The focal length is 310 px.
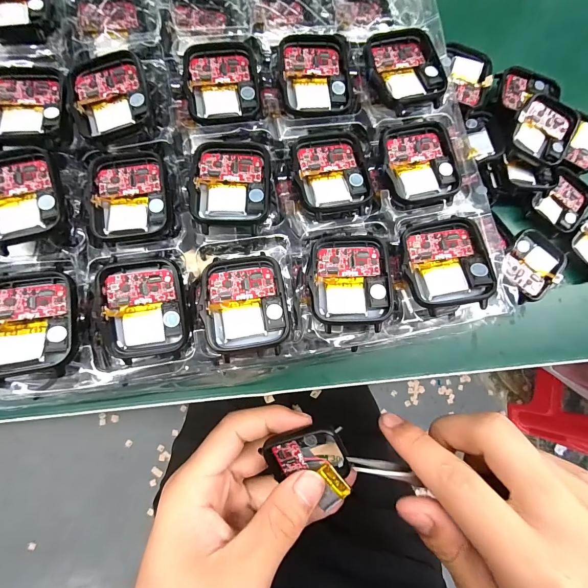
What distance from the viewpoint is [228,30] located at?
0.17 m

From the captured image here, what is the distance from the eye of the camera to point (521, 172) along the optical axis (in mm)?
211

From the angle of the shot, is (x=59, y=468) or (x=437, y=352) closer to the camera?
(x=437, y=352)

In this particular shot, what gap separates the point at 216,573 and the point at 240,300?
0.12 m

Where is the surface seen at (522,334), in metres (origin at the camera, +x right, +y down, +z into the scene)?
(0.157, 0.028, 0.215)

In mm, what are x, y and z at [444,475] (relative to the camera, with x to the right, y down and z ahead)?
(68, 82, 141)

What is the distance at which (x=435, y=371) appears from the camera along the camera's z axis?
207 millimetres

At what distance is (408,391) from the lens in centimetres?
91.3

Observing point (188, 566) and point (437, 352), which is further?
point (437, 352)

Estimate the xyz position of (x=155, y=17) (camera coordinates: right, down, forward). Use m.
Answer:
(-0.076, -0.152, 0.172)

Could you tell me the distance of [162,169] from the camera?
0.15 metres

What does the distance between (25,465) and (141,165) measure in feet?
3.31

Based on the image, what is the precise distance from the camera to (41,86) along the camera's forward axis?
0.16 meters

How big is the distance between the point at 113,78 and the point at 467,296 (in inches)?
8.04

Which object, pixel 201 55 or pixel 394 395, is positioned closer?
pixel 201 55

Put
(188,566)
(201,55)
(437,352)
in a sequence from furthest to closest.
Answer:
(437,352)
(201,55)
(188,566)

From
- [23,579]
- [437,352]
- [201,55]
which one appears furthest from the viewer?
[23,579]

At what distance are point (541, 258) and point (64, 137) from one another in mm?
293

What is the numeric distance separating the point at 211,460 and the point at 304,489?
2.00 inches

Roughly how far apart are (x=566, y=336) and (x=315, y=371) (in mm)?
177

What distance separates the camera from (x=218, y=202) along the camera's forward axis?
0.495ft

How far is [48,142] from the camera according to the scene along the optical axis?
0.15 m

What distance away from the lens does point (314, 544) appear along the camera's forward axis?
0.976ft
